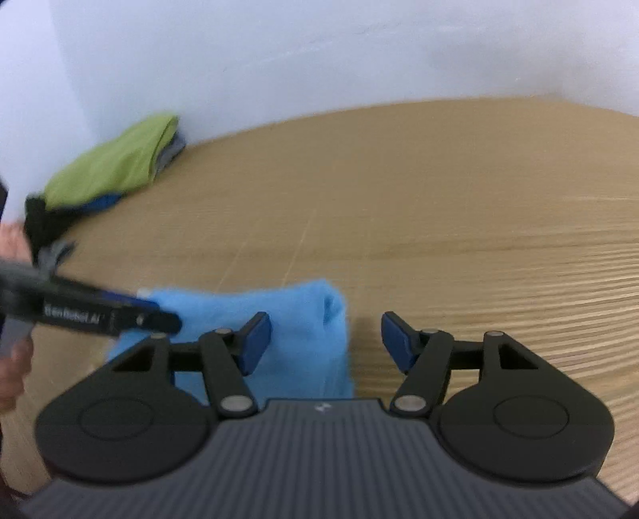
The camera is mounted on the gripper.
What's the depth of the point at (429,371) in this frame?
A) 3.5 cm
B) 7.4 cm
B

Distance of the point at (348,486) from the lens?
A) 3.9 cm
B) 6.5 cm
A

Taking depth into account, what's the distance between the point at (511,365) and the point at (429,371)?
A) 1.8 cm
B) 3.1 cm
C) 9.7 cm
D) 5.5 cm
B

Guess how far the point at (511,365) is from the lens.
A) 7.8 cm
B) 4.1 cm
A

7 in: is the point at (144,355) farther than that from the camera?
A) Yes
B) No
B

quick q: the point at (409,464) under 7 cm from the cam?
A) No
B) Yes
B

